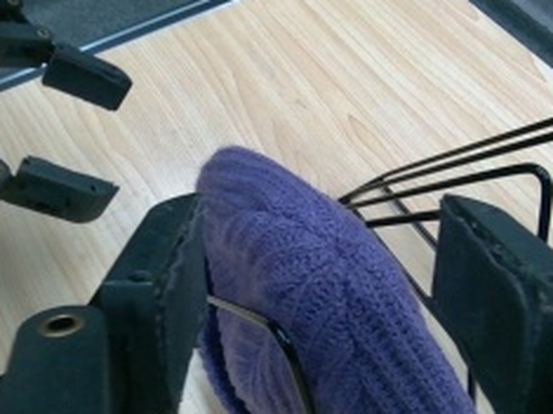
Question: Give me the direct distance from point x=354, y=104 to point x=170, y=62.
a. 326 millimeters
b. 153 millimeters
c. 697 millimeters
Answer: b.

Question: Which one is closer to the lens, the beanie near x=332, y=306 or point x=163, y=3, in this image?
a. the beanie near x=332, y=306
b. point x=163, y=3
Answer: a.

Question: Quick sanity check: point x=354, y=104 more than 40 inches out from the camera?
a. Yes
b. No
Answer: b.

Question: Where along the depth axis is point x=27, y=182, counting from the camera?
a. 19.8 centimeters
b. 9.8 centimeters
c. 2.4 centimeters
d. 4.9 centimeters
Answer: a.

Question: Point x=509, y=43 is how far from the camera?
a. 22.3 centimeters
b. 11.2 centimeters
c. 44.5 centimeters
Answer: c.

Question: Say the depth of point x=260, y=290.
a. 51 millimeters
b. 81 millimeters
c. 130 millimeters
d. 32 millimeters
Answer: c.

